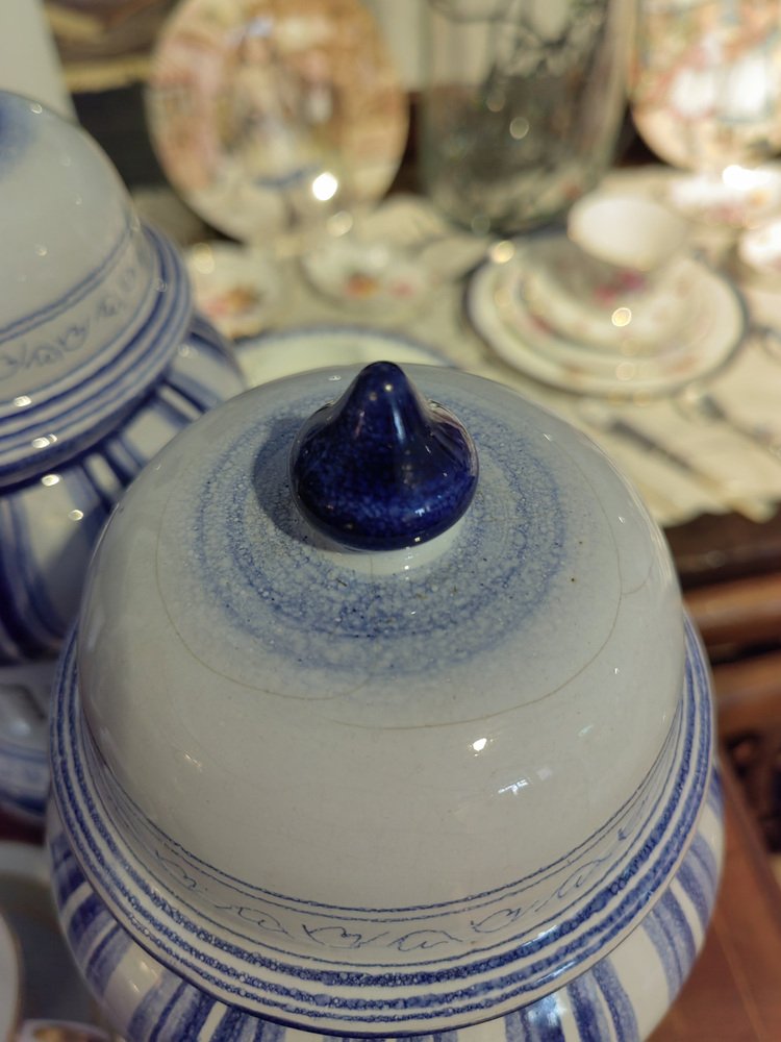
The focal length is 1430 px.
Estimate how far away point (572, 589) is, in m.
0.435
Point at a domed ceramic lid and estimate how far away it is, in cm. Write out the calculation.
Pixel: (378, 701)
Edges: (357, 1030), (409, 368)
Apparent size = sqrt((409 - 357)^2 + (1030 - 368)^2) = 664 px
Actual size ≈ 20.0 cm
Depth = focal length * actual size / apparent size = 1430 * 20.0 / 664 = 43.1 cm
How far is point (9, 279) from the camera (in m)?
0.494
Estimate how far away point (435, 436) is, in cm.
42.5
